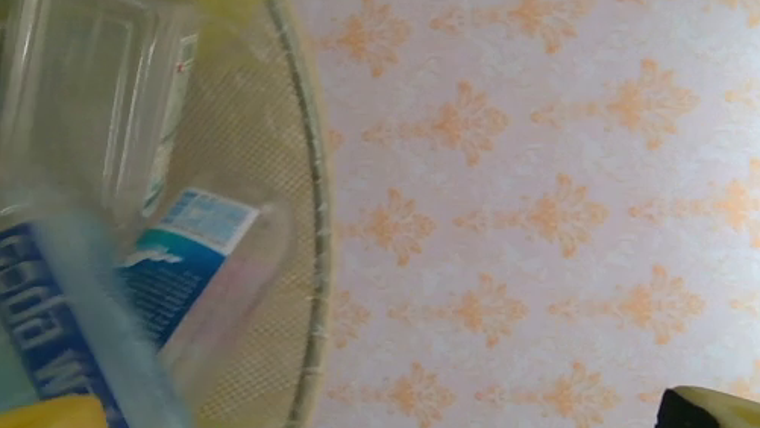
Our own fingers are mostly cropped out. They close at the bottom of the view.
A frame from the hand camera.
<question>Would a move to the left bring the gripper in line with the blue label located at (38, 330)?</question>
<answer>yes</answer>
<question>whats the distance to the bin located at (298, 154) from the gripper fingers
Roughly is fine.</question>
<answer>approximately 231 millimeters</answer>
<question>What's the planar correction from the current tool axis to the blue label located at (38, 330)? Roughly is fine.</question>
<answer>97 millimeters to the left, then 33 millimeters down</answer>
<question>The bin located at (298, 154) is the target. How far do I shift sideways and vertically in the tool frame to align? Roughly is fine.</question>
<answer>46 millimeters to the left, then 43 millimeters down</answer>
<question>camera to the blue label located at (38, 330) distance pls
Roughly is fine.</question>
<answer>approximately 166 millimeters</answer>
